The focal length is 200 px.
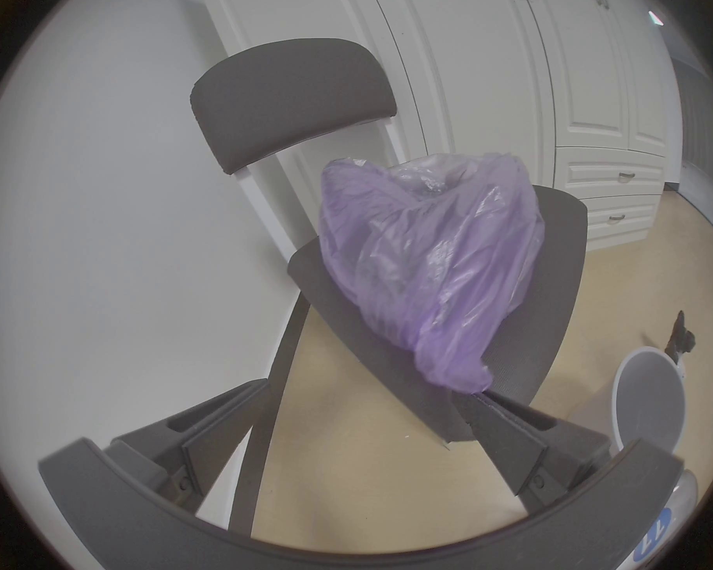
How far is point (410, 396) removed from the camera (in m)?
0.124

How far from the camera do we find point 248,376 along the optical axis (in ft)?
1.731

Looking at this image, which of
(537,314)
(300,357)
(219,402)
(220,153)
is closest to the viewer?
(219,402)

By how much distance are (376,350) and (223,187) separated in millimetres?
698

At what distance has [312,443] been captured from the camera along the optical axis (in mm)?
478

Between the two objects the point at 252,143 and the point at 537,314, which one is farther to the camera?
the point at 252,143

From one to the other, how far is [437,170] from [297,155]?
40.2 centimetres

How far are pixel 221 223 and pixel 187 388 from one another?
18.24 inches

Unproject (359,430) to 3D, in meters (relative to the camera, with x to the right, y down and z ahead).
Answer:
(0.007, 0.393, 0.471)

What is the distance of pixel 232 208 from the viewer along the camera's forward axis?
1.890 feet

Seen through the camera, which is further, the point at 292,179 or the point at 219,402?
the point at 292,179

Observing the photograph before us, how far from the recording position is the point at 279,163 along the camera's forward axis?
1.750ft

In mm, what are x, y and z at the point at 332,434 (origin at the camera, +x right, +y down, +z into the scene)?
(-69, 417, 485)

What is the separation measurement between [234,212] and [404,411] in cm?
79.1

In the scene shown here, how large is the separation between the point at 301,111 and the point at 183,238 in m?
0.415

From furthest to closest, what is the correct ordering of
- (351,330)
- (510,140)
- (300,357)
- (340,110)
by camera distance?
(300,357), (510,140), (340,110), (351,330)

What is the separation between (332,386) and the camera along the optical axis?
1.963 feet

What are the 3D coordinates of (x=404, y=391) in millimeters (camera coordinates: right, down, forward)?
(33, 74, 129)

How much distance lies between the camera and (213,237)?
502 mm

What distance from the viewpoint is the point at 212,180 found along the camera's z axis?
504 millimetres

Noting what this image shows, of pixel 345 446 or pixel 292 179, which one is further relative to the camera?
pixel 292 179

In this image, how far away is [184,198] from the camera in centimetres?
41.4

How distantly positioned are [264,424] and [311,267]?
54.9 cm
